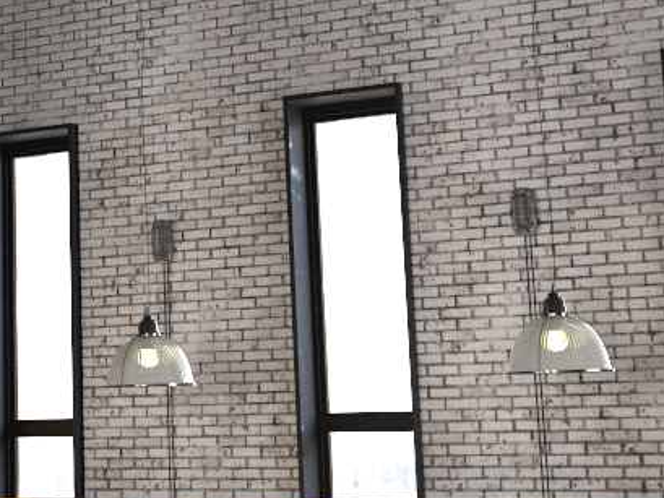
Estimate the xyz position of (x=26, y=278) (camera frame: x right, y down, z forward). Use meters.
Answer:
(-2.25, 0.22, 10.52)

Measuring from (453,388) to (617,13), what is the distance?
2482mm

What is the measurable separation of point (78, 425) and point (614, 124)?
4.09 meters

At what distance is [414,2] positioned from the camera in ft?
30.5

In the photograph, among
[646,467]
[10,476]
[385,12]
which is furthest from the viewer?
[10,476]

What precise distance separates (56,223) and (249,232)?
67.6 inches

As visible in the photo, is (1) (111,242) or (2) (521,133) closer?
(2) (521,133)

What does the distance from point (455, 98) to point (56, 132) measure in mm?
2945

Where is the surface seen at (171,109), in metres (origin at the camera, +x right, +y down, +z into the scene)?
(-1.11, -0.96, 9.85)

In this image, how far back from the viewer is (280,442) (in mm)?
9396

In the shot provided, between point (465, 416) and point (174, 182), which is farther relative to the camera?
point (174, 182)

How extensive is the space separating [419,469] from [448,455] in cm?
20

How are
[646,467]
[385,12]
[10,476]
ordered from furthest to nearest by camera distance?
[10,476] → [385,12] → [646,467]

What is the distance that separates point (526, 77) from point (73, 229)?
130 inches

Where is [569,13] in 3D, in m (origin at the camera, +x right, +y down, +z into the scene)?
(1.44, -1.45, 8.94)

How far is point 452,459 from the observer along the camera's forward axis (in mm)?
8999

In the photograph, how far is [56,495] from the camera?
1029 cm

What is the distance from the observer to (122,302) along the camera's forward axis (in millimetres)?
9872

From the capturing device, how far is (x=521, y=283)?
8.93 m

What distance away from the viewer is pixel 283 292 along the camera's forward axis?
9459mm

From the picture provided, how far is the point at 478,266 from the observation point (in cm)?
902

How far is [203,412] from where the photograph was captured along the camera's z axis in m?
9.60
